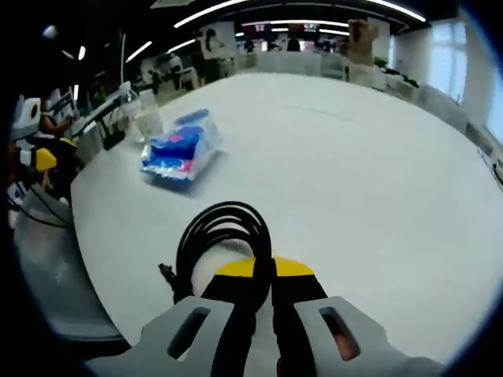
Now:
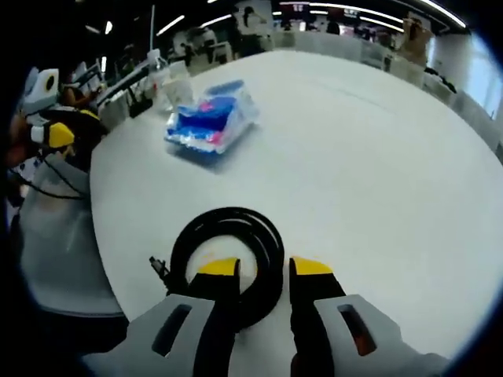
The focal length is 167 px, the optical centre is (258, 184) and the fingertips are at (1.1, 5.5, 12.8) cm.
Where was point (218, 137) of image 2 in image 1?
[189, 166]
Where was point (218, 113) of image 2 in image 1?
[186, 143]
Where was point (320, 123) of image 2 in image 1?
[281, 142]
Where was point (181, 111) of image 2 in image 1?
[153, 143]
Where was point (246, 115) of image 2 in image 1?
[212, 144]
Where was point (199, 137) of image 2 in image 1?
[171, 166]
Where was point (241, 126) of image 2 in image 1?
[208, 154]
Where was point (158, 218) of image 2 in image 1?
[143, 243]
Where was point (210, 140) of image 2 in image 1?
[181, 168]
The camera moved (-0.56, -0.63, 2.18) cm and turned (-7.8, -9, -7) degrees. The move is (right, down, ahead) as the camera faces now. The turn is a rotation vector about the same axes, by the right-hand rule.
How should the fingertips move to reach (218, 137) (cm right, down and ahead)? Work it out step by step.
Match in image 1: (189, 166)
Lens distortion: small
Without the rotation = (189, 166) rotated by (7.8, 9, 7) degrees = (221, 137)
Disparity in x = 221 - 218 = 3 px, too small to triangulate
Estimated depth: about 20.1 cm
Right of the camera: about -5.1 cm
Down from the camera: about -5.9 cm
From the fingertips = (right, down, depth) - fingertips = (-5.1, -5.9, 20.1) - (1.1, 5.5, 12.8) = (-6.2, -11.4, 7.3) cm
Between the fingers? no
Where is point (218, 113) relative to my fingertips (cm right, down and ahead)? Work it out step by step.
Match in image 1: (186, 143)
Lens distortion: small
Without the rotation = (186, 143) rotated by (7.8, 9, 7) degrees = (220, 114)
Disparity in x = 220 - 218 = 2 px, too small to triangulate
Estimated depth: about 20.2 cm
Right of the camera: about -5.4 cm
Down from the camera: about -9.4 cm
From the fingertips = (right, down, depth) - fingertips = (-5.4, -9.4, 20.2) - (1.1, 5.5, 12.8) = (-6.5, -14.9, 7.4) cm
Between the fingers? no
